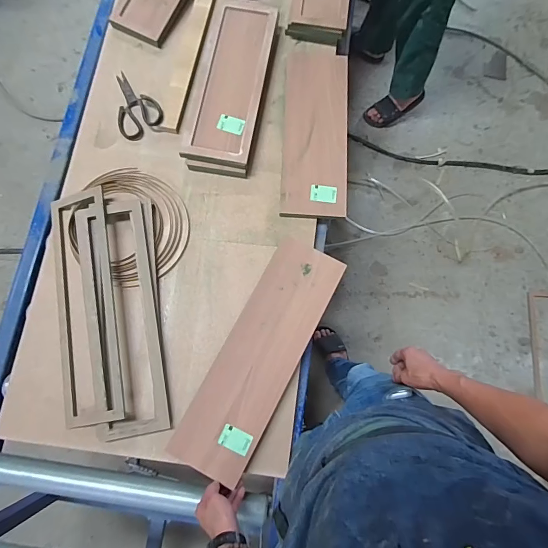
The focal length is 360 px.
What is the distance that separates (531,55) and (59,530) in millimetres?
2787

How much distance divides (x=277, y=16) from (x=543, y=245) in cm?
141.6

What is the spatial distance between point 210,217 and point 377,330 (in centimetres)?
88.8

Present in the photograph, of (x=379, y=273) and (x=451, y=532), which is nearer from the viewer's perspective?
(x=451, y=532)

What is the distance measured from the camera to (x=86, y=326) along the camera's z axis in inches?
30.44

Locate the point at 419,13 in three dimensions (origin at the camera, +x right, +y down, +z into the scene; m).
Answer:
(0.507, -0.904, 1.301)

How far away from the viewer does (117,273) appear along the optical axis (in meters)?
0.801

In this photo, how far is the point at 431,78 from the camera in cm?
173.3

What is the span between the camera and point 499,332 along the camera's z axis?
1476 millimetres

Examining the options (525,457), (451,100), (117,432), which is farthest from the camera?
(451,100)

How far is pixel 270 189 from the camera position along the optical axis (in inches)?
34.51

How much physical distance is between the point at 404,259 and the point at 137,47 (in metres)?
1.183

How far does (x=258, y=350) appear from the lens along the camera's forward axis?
29.61 inches

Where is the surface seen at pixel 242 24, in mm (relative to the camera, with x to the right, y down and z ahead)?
(-80, -624, 935)

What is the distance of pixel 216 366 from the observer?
2.491ft

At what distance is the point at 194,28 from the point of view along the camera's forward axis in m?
0.983

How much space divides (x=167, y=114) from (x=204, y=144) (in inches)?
5.56

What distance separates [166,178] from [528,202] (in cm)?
155.3

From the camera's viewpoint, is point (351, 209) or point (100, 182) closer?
point (100, 182)

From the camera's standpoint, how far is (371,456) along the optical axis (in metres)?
0.395

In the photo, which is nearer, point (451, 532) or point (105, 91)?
point (451, 532)

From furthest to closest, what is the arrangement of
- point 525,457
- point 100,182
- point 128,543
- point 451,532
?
point 128,543 > point 100,182 > point 525,457 > point 451,532

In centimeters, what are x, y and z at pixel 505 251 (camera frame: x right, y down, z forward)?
(97.4, -9.1, 153.7)
